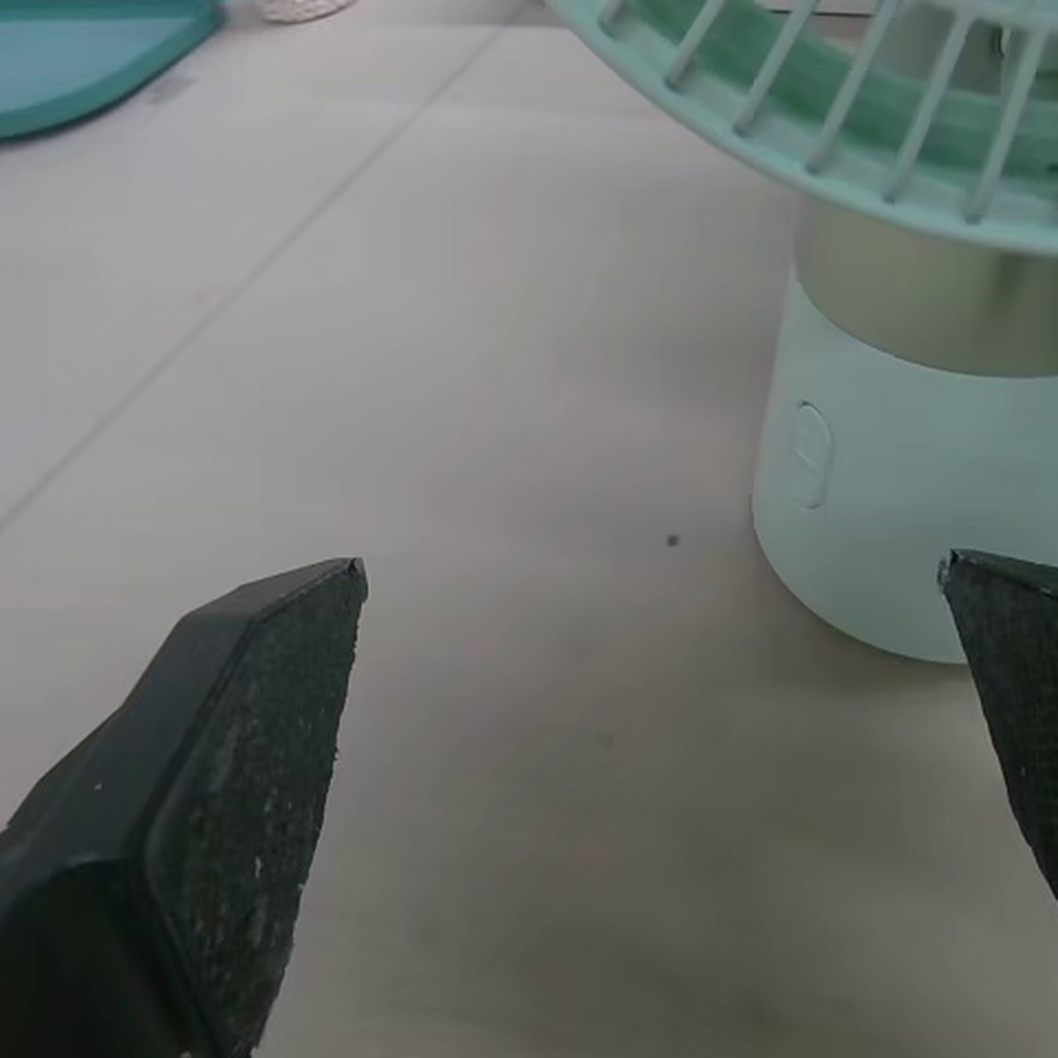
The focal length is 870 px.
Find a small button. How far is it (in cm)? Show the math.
Pixel: (810, 455)
Opposite edges: (811, 404), (811, 508)
Apparent size = 508 - 404 = 104 px
Real size ≈ 1.8 cm
Distance = focal length * real size / apparent size = 870 * 1.8 / 104 = 15.1 cm
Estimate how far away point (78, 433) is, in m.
0.237
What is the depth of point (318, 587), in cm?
8.7
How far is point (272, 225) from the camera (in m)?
0.300
